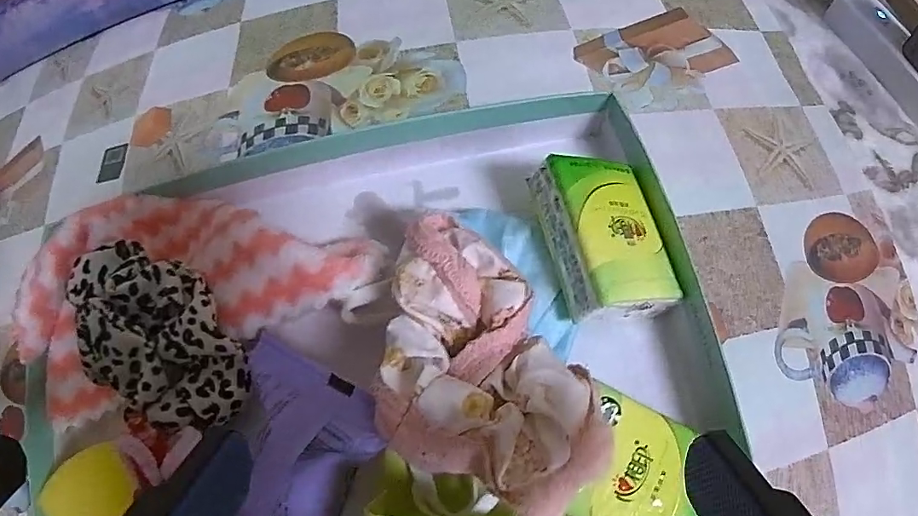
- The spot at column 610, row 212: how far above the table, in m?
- About 0.035 m
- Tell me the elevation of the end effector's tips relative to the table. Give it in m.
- About 0.073 m
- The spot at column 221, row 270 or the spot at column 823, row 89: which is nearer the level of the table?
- The spot at column 823, row 89
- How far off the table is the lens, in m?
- About 0.206 m
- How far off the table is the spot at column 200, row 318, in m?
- About 0.045 m
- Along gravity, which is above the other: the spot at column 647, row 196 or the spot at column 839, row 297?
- The spot at column 647, row 196
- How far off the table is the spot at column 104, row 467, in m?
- About 0.035 m
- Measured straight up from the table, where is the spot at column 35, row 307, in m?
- About 0.048 m
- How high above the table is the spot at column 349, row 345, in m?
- About 0.020 m
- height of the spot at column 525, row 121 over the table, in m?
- About 0.018 m
